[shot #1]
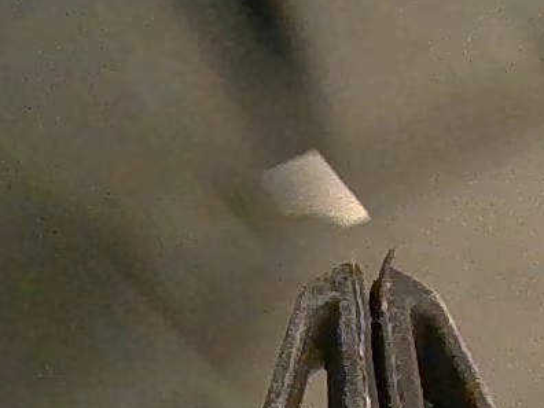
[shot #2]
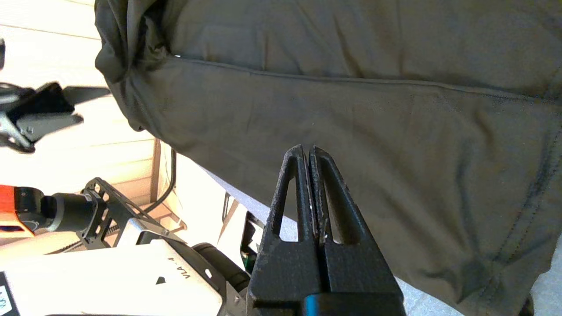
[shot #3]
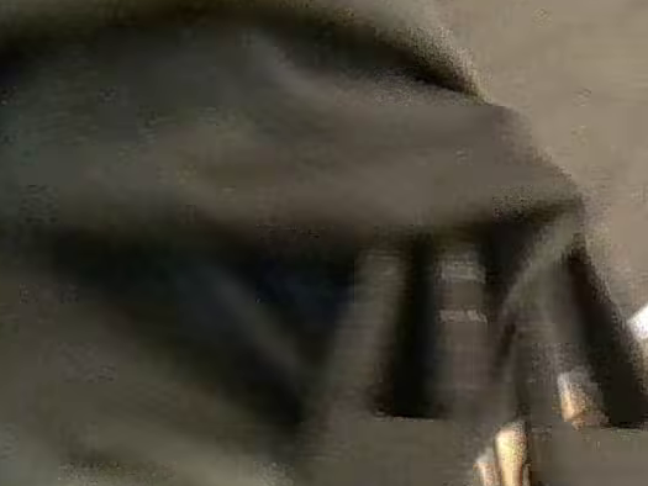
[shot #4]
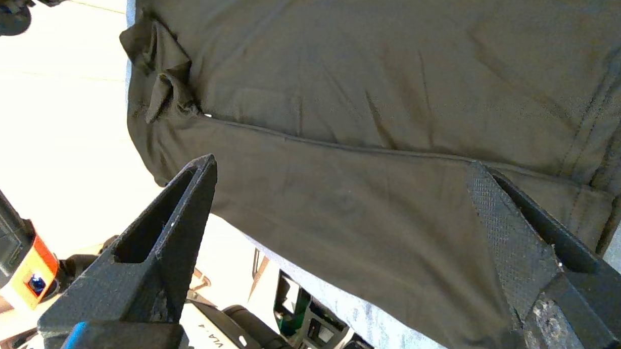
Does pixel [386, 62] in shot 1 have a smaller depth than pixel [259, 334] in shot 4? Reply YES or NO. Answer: YES
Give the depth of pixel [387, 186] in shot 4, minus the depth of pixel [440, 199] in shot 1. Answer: 7.1 cm
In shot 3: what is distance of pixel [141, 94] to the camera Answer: about 13.8 cm
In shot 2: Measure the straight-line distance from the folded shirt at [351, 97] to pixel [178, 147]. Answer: about 30.7 cm
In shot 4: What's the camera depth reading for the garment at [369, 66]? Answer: about 29.4 cm
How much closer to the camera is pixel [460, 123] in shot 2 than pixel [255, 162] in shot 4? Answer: 20.0 cm
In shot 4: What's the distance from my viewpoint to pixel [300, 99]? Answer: about 35.0 cm
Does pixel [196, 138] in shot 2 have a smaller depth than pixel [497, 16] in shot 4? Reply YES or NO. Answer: NO
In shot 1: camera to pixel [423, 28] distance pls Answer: about 21.2 cm
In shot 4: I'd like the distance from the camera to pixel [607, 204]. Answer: about 19.6 cm
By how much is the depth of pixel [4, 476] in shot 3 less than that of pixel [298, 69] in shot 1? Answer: 4.5 cm
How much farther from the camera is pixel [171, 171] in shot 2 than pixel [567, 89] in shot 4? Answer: 119.6 cm
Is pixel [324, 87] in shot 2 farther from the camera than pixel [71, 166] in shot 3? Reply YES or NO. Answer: YES
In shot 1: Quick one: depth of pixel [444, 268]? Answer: about 22.4 cm
